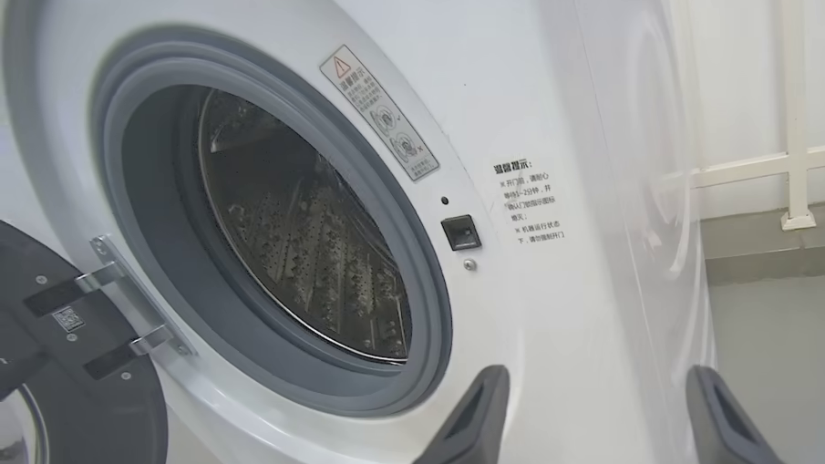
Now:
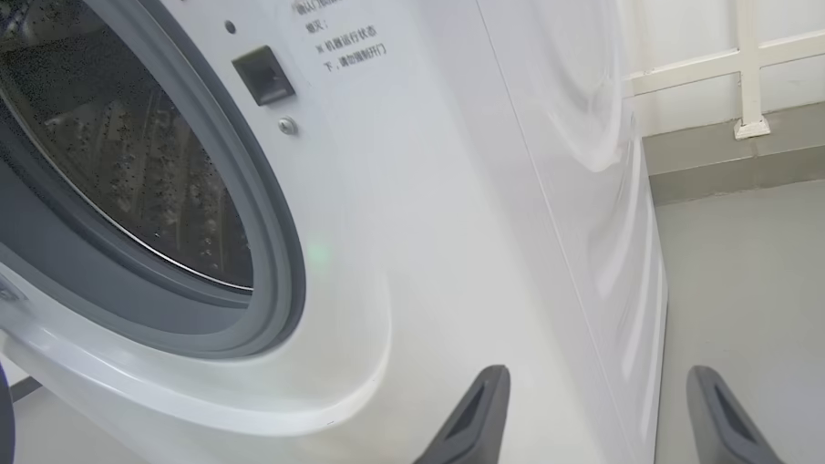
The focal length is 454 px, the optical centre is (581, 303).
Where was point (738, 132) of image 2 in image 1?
[785, 224]
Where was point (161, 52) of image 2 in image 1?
[388, 209]
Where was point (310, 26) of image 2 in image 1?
[514, 217]
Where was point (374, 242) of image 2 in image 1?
[518, 346]
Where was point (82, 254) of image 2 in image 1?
[251, 322]
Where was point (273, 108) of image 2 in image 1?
[462, 252]
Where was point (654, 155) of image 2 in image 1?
[708, 240]
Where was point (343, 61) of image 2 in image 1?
[532, 239]
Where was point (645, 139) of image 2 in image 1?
[698, 224]
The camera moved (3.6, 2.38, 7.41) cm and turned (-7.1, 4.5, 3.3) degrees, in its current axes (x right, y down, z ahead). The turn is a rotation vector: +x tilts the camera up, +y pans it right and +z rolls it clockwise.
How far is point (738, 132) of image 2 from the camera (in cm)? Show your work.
In image 1: (785, 224)
Lens distortion: small
Corrected for the turn = (785, 224) rotated by (7.1, -4.5, -3.3) degrees = (743, 157)
Shift in y = 157 - 132 = 25 px
Pixels from centre = 157 - 303 = -146 px
Depth = (focal length · move down - pixels from centre · move ahead) / shift = (454 · 2.38 - (-146) · 7.41) / 25 = (1080.52 - (-1081.86)) / 25 = 2162.38 / 25 = 86.5 cm
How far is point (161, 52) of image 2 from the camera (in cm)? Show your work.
In image 1: (388, 209)
Lens distortion: too large to triangulate
Depth ≈ 18.5 cm
